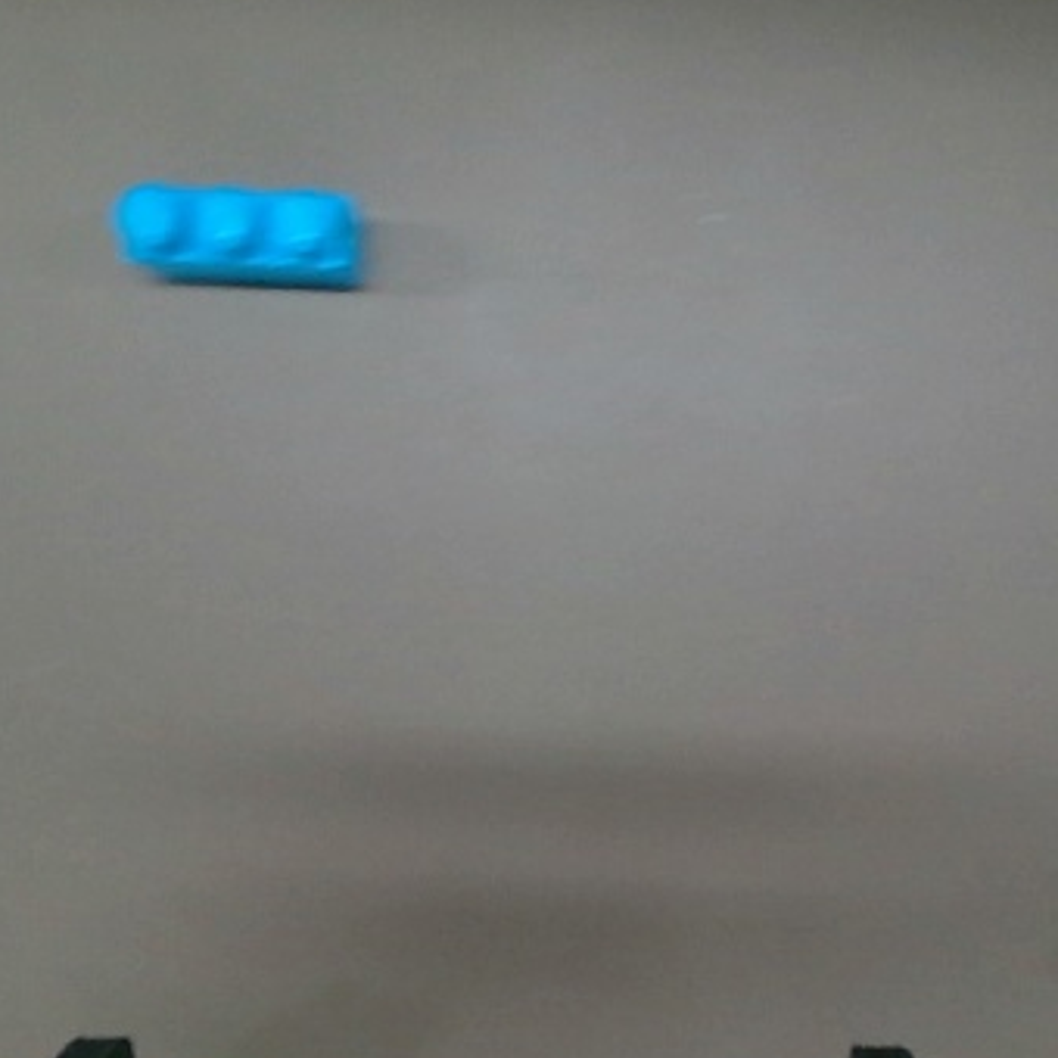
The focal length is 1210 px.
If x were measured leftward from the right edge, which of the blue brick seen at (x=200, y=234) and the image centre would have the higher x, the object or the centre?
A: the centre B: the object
B
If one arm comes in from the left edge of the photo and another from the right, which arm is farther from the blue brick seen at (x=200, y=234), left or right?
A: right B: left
A
